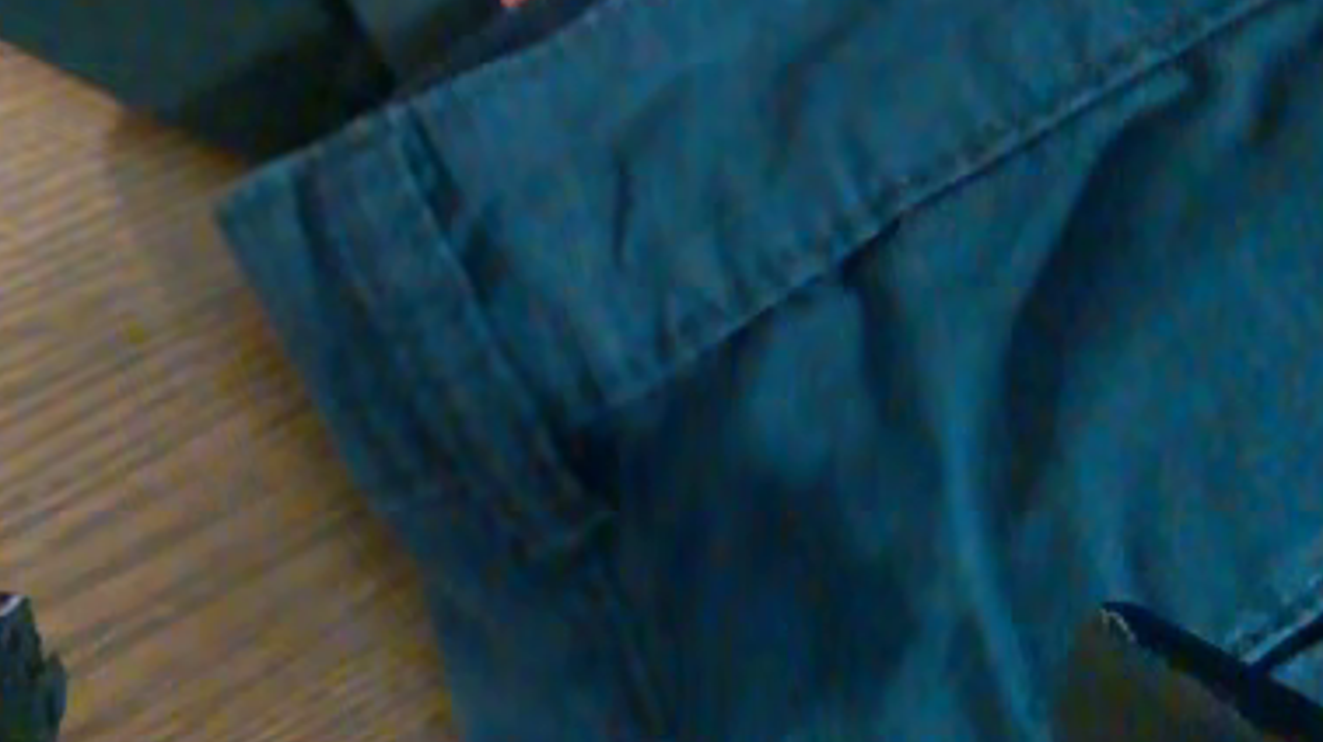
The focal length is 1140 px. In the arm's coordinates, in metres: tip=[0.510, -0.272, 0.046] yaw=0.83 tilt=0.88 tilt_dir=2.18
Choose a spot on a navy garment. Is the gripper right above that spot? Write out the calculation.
Navy garment: pixel (1020, 246)
Where the gripper would land: (464, 682)
Offset right in the picture ≈ 0.051 m
Offset up in the picture ≈ 0.042 m
Picture right, in the arm's axes = (cos(yaw), sin(yaw)) = (cos(0.83), sin(0.83)) = (0.675, 0.738)
Picture up, in the arm's axes = (-sin(yaw), cos(yaw)) = (-0.738, 0.675)
Move = offset right * picture right + offset up * picture up = 0.051 * (0.675, 0.738) + 0.042 * (-0.738, 0.675) = (0.003, 0.066) m
Goal = tip + move = (0.510, -0.272) + (0.003, 0.066) = (0.513, -0.206) m
Distance to move = sqrt(0.003^2 + 0.066^2) = 0.066 m
Lined up (within 0.02 m)? 0.066 >= 0.02, so no
